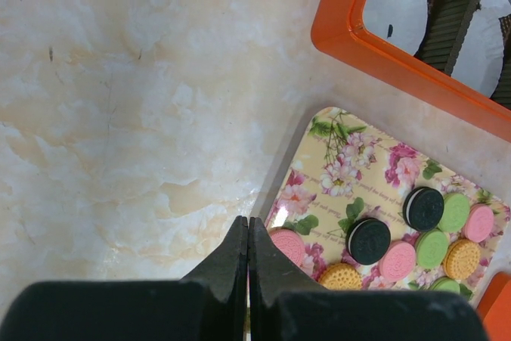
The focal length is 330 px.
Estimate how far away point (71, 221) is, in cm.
24.0
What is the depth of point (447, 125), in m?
0.339
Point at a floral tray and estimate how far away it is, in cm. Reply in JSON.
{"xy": [355, 172], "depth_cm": 30.9}
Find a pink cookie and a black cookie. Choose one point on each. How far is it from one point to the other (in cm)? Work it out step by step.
Pink cookie: pixel (395, 265), depth ~ 34.0 cm
Black cookie: pixel (369, 234), depth ~ 31.2 cm
Difference in the image plane ~ 5.3 cm
Depth difference = 34.0 - 31.2 = 2.8 cm
Total distance = sqrt(difference in the image plane**2 + depth difference**2) = sqrt(5.3**2 + 2.8**2) = 6.0 cm
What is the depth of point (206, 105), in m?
0.254
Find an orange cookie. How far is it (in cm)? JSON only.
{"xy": [340, 277], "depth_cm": 31.4}
